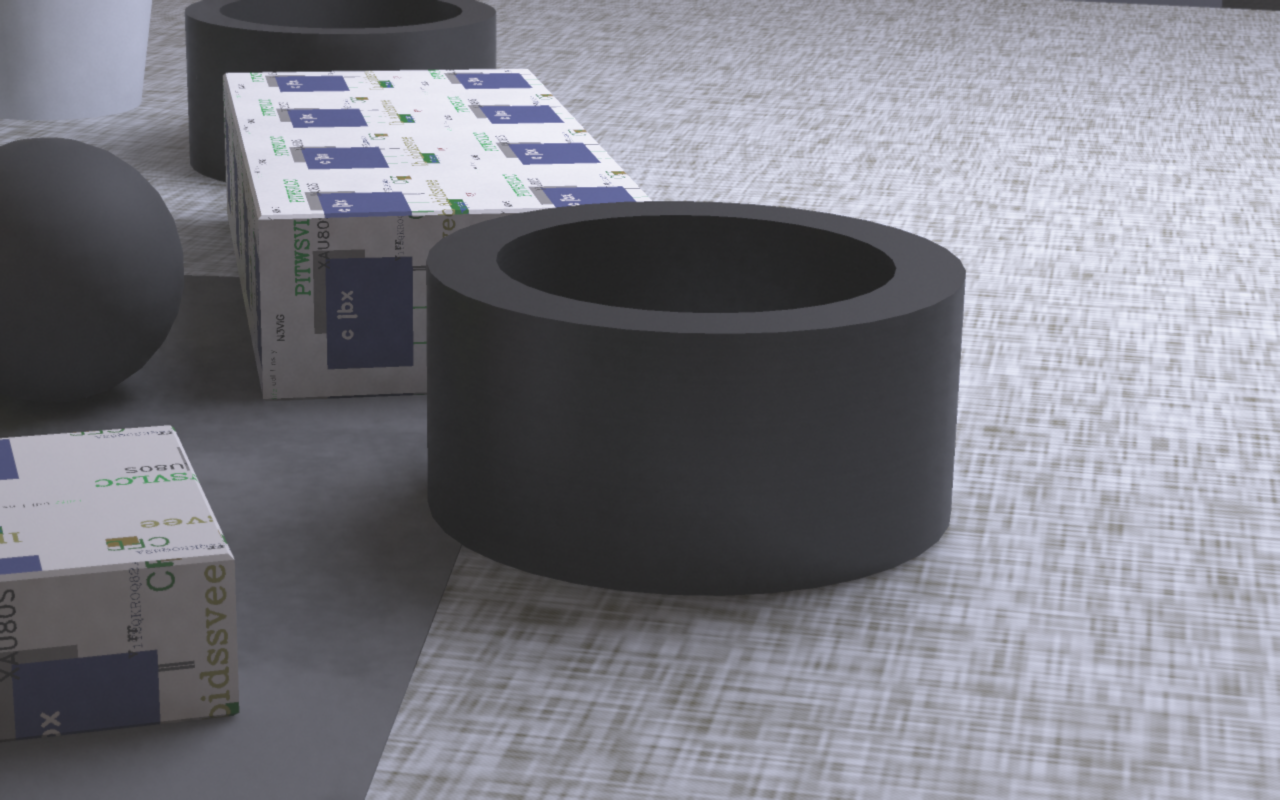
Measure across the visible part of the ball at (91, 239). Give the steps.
Actual span ≈ 5.3 cm
Edges: (91, 395), (92, 146)
Span in the image = √((92 − 91)² + (395 − 146)²) = 249 px
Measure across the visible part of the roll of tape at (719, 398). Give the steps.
Actual span ≈ 9.9 cm
Edges: (427, 398), (957, 398)
Span in the image = 957 − 427 = 530 px
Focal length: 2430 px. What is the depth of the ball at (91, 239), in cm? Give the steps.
Depth = focal length × actual span ÷ span in the image = 2430 × 5.3 ÷ 249 = 51.7 cm
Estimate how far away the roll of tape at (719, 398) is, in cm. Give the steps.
Depth = focal length × actual span ÷ span in the image = 2430 × 9.9 ÷ 530 = 45.4 cm
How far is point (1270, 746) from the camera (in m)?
0.38
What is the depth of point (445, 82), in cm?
67.7
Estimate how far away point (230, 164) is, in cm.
65.8
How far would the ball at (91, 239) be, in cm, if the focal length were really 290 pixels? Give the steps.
Depth = focal length × actual span ÷ span in the image = 290 × 5.3 ÷ 249 = 6.2 cm
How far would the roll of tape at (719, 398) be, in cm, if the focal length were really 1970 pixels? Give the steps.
Depth = focal length × actual span ÷ span in the image = 1970 × 9.9 ÷ 530 = 36.8 cm
